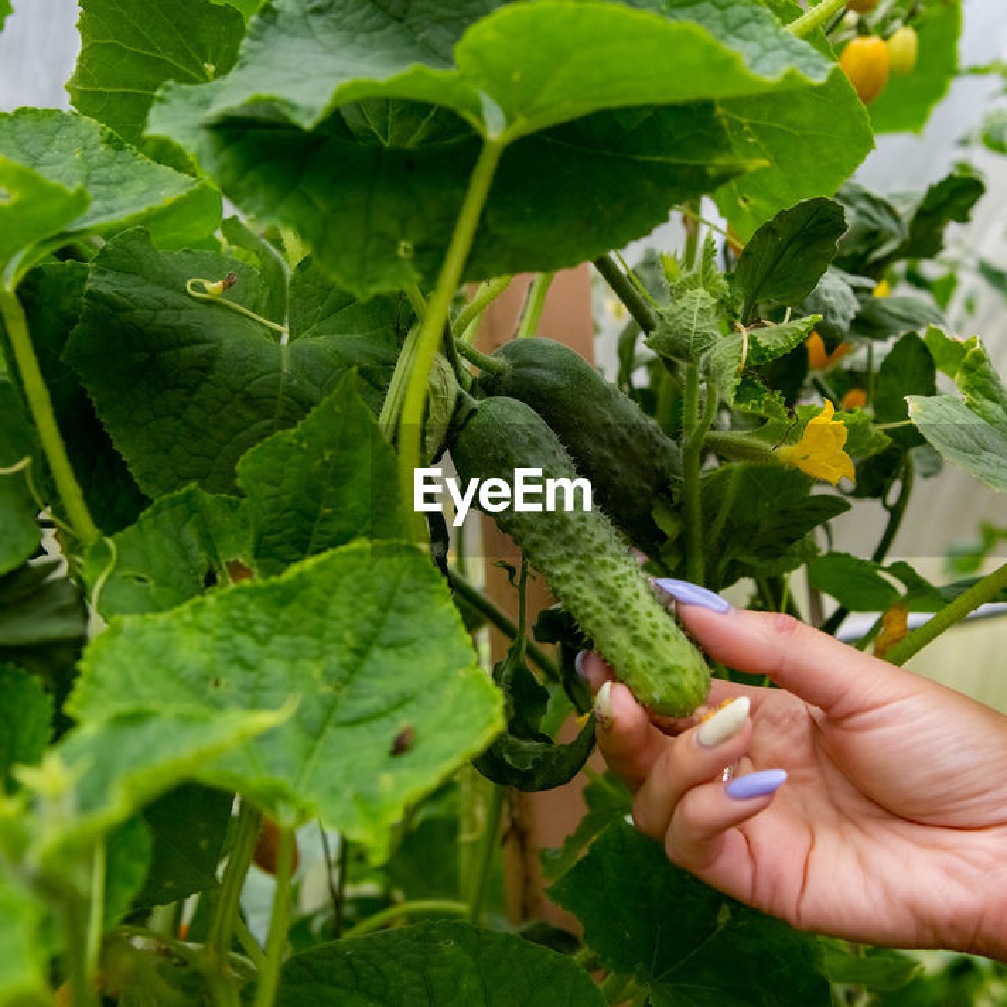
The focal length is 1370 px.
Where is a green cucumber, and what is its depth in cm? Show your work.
Pixel: (584, 557)
Edges: (475, 405), (693, 710)
Size in the image = √((693 − 475)² + (710 − 405)²) = 375 px
Real size ≈ 10.6 cm
Depth = focal length × real size / size in the image = 1370 × 10.6 / 375 = 38.7 cm
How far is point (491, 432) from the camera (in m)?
0.393
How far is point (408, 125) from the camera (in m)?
0.377
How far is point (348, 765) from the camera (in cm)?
28.6
